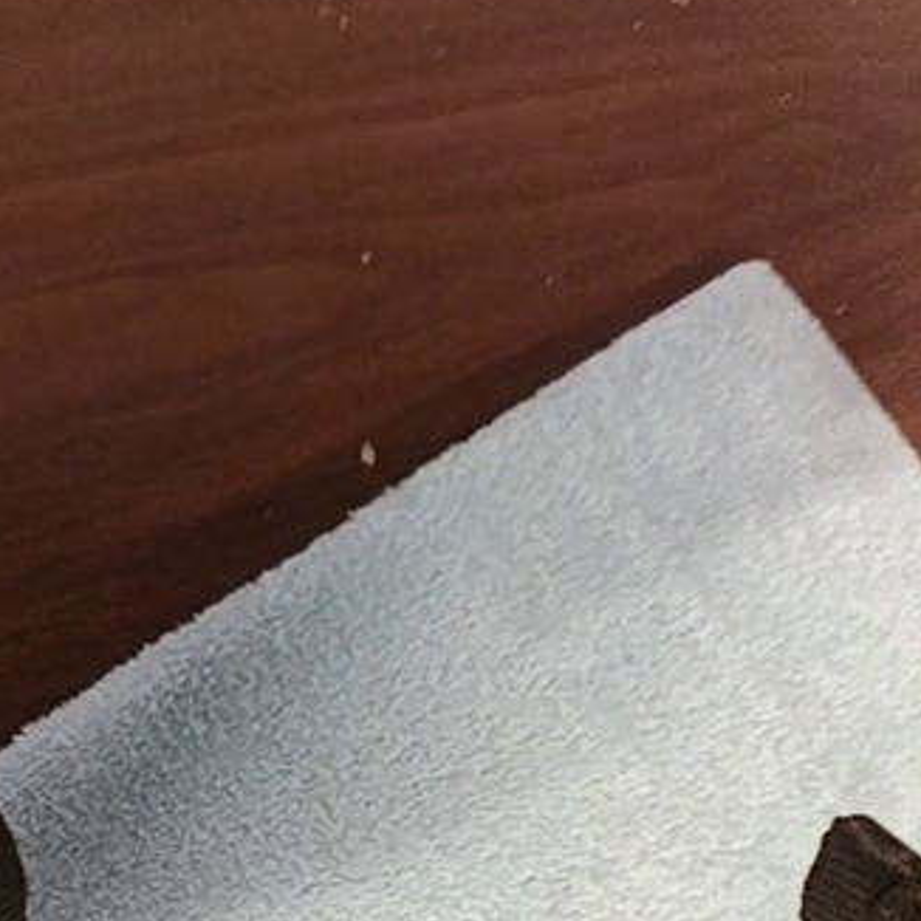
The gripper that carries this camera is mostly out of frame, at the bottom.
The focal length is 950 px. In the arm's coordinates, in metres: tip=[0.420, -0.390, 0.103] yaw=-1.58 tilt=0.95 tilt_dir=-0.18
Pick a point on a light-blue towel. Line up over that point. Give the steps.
Light-blue towel: at (498, 772)
Going straight down, the gripper lands at: (310, 881)
Gap right in the picture ≈ 0.037 m
Gap up in the picture ≈ 0.023 m
Picture right, in the arm's axes = (cos(yaw), sin(yaw)) = (cos(-1.58), sin(-1.58)) = (-0.009, -1.000)
Picture up, in the arm's axes = (-sin(yaw), cos(yaw)) = (1.000, -0.009)
Move = gap right × picture right + gap up × picture up = 0.037 × (-0.009, -1.000) + 0.023 × (1.000, -0.009) = (0.023, -0.037) m
Goal = tip + move = (0.420, -0.390) + (0.023, -0.037) = (0.443, -0.427) m
Length of the move = √(0.023² + (-0.037)²) = 0.044 m
Lined up before the move (within 0.02 m)? 0.044 ≥ 0.02, so no
